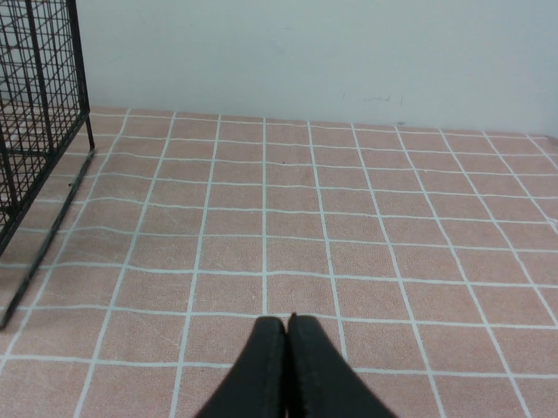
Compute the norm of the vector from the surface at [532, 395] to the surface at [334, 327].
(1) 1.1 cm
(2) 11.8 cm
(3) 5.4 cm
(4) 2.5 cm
2

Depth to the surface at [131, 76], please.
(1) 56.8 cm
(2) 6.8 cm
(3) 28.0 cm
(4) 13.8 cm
1

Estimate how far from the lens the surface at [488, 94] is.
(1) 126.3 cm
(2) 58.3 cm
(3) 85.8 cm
2

